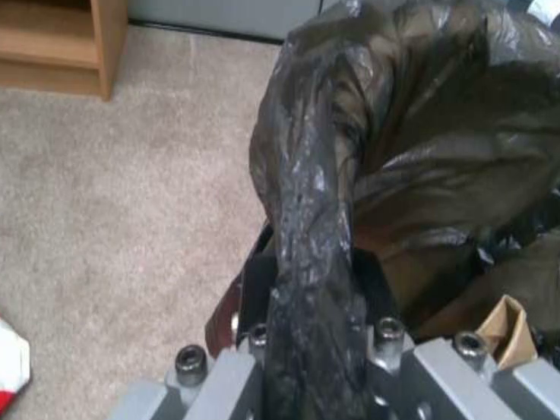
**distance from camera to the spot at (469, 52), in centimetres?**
16.1 centimetres

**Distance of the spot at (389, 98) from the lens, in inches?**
5.8 inches

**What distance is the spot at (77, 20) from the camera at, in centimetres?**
95.6 centimetres

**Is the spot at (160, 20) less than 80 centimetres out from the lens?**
No

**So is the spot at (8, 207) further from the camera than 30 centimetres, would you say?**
Yes

